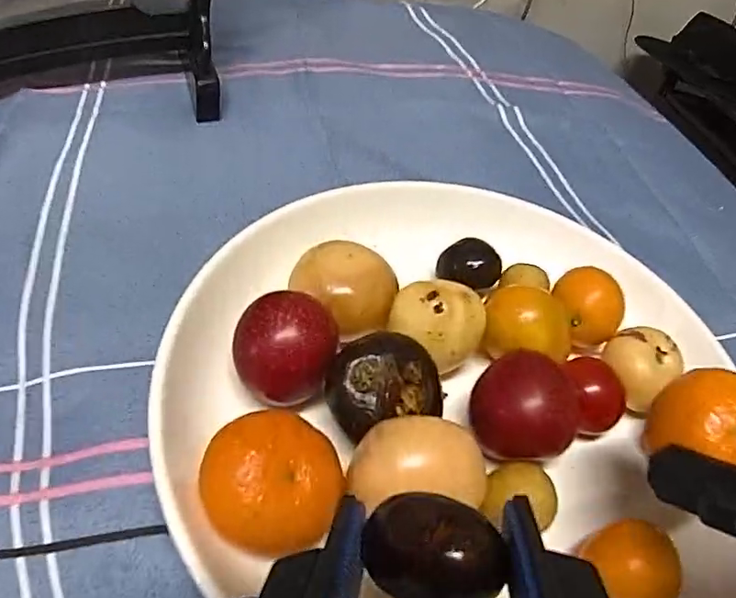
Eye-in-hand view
[request] I'm checking: point [4, 186] further than 20 inches from the camera?
a: Yes
b: No
[reply] b
[request] How far away does point [353, 126] sit from the point where this was shot?
a: 6.7 inches
b: 9.8 inches
c: 14.5 inches
[reply] c
[request] closest to cam between point [407, 494] and point [526, 61]?
a: point [407, 494]
b: point [526, 61]
[reply] a
[request] Give the depth of point [706, 121] relative to the camera.
a: 75.4 inches
b: 20.3 inches
c: 145.2 inches
d: 39.2 inches
[reply] d
[request] Estimate how far from the lens point [102, 459] is.
a: 14.3 inches
b: 3.7 inches
c: 7.3 inches
d: 28.4 inches
[reply] c
